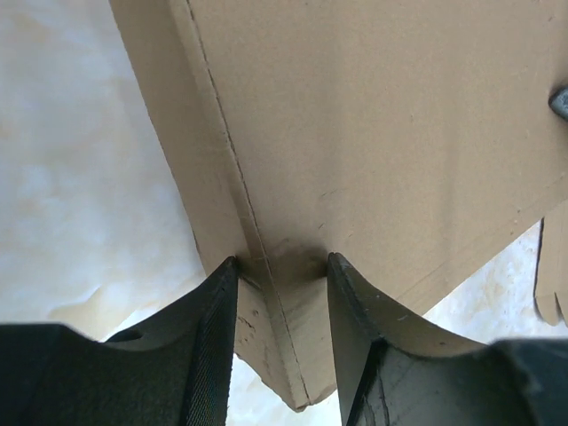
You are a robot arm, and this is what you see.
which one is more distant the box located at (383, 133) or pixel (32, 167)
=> pixel (32, 167)
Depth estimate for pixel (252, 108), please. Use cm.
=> approx. 12.5 centimeters
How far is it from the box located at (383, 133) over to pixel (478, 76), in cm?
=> approx. 7.5 centimeters
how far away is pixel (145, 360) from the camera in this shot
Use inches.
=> approx. 1.8 inches
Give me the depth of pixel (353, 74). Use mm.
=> approx. 146 millimeters
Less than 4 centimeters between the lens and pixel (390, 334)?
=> no
